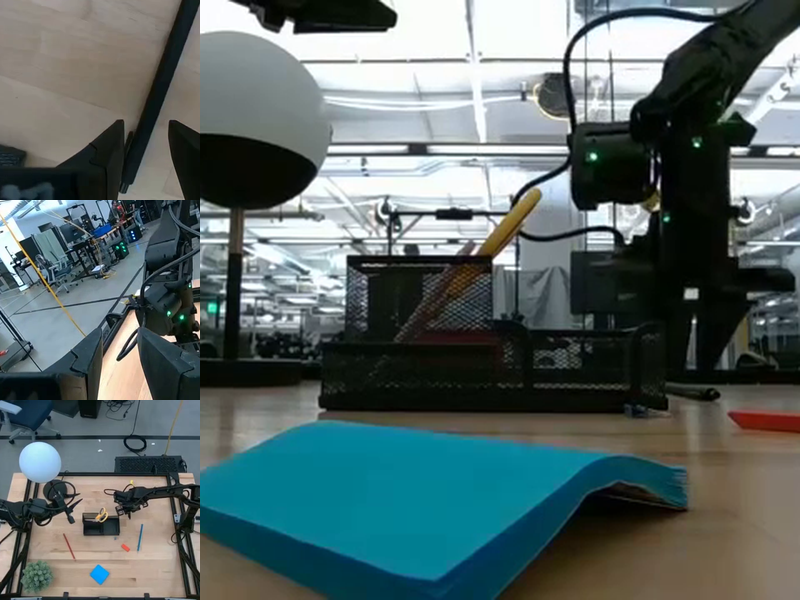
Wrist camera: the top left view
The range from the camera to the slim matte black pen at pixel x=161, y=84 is 4 inches.
